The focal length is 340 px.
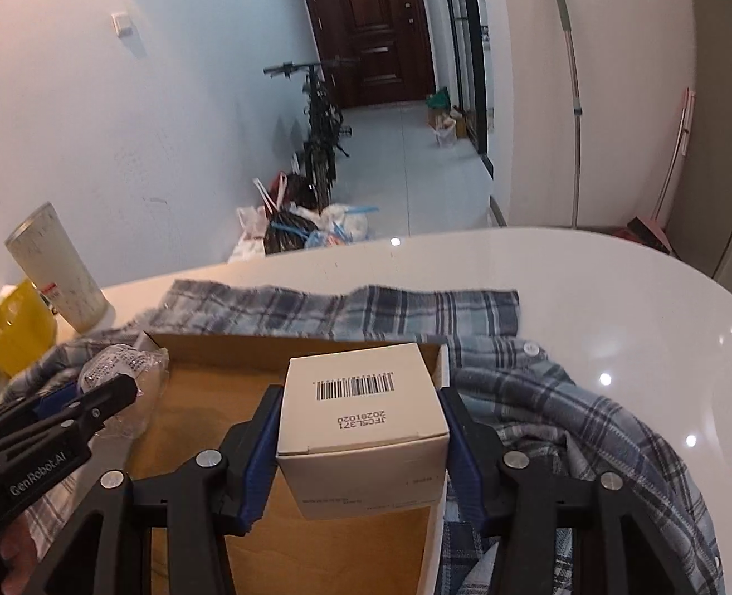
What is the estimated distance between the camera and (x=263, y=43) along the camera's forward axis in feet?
5.78

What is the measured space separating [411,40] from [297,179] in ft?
8.40

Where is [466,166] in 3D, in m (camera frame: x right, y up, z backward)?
(0.670, 0.869, -2.095)

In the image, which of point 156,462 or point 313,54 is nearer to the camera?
point 156,462

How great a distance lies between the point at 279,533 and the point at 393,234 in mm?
1573

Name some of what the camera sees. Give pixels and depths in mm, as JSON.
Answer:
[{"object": "bicycle", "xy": [320, 122], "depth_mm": 2045}, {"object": "small white carton", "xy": [359, 424], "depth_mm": 95}, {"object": "rounded tabletop", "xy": [638, 323], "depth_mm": 231}]

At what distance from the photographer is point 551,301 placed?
10.51 inches

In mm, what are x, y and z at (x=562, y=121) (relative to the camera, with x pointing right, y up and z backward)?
(752, 672, -1021)

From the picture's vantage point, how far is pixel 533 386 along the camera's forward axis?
187 mm

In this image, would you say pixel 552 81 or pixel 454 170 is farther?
pixel 454 170

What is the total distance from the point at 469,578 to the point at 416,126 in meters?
3.17

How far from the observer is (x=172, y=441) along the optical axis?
21.4cm

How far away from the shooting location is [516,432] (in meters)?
0.18

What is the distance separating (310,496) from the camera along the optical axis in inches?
3.80

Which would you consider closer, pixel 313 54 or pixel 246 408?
pixel 246 408

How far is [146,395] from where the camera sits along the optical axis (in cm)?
18.1

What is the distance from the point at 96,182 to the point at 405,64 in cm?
349.2

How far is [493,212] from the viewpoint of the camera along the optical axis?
163.7 cm
